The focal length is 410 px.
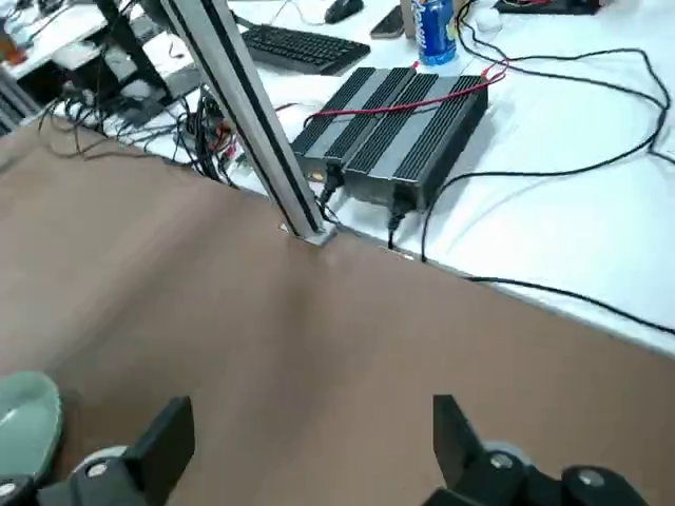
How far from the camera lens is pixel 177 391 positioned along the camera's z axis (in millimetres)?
470

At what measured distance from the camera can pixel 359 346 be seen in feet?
1.45

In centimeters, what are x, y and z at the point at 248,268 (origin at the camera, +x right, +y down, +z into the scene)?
(-12.5, 1.9, 56.3)

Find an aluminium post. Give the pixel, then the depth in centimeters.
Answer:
(253,117), 40.6 centimeters

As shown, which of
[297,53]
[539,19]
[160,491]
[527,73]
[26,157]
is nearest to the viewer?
[160,491]

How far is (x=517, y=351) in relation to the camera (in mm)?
392

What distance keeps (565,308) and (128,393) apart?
0.50 metres

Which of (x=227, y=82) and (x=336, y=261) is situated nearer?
(x=227, y=82)

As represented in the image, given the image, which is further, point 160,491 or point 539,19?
point 539,19

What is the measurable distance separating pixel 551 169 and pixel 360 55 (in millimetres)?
516

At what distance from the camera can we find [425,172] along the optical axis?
0.50 meters

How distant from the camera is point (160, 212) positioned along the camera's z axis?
708 mm

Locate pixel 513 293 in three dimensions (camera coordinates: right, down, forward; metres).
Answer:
(0.186, 0.041, 0.434)

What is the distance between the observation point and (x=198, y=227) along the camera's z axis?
25.69 inches

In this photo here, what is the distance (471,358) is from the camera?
40.1cm

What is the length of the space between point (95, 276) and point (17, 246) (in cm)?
26.5

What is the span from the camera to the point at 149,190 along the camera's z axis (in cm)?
76.7

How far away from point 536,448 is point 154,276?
53.1cm
